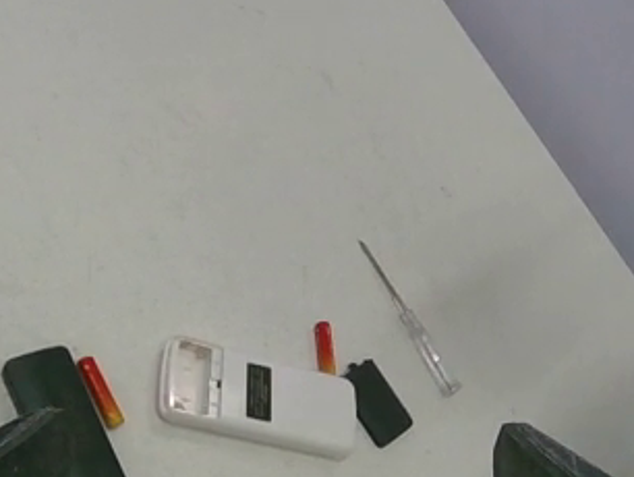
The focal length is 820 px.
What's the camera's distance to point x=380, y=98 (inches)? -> 29.3 inches
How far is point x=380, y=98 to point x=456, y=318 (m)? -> 0.216 metres
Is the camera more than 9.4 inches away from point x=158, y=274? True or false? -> true
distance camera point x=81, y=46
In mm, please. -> 589 millimetres
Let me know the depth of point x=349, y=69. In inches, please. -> 29.2 inches
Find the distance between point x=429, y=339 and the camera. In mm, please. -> 623 millimetres
